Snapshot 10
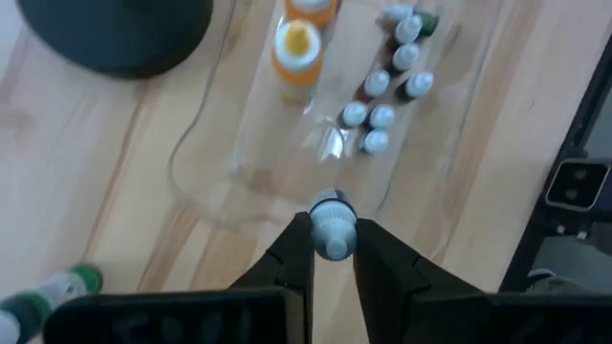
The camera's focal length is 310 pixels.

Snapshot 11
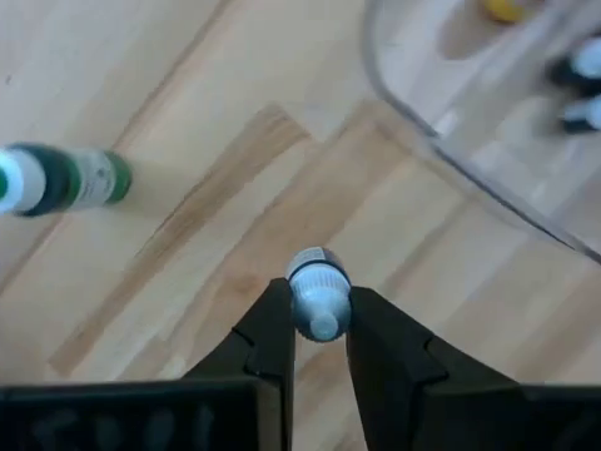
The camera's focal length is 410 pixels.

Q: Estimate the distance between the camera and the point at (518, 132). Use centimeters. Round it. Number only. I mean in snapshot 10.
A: 29
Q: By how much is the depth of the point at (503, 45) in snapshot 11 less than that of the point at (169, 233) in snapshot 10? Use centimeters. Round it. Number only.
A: 4
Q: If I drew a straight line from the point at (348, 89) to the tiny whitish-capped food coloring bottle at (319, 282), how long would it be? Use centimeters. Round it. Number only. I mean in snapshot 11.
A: 17
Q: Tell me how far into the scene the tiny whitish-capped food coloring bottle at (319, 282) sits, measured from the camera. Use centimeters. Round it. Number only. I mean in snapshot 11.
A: 10
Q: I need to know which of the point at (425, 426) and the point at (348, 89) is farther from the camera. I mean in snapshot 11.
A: point at (348, 89)
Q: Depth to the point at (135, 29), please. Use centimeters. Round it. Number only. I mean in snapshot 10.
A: 25
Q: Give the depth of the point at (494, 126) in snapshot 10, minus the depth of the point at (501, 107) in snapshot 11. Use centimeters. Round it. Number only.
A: 4
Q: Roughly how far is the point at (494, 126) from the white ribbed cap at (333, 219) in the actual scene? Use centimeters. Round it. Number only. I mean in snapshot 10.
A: 26
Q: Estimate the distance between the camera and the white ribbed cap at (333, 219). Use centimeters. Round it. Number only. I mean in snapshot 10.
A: 10
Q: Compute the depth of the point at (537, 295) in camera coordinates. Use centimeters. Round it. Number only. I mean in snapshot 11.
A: 26
